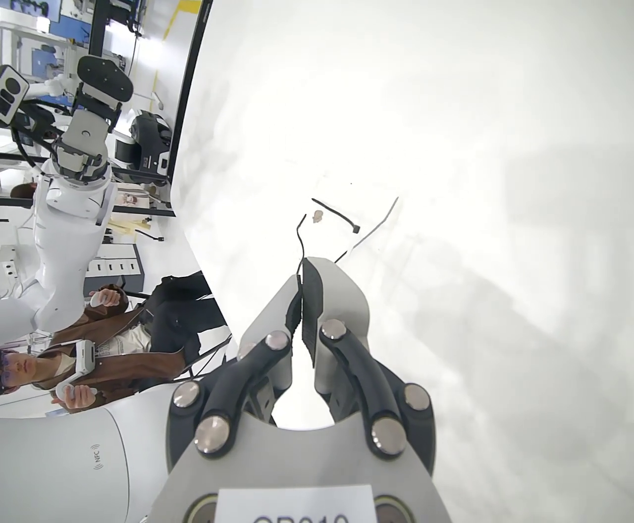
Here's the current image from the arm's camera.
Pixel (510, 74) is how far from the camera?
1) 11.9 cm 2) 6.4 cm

1) 11.9 cm

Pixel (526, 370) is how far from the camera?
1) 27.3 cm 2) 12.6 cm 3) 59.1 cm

2) 12.6 cm

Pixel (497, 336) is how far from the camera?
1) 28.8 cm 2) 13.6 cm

2) 13.6 cm

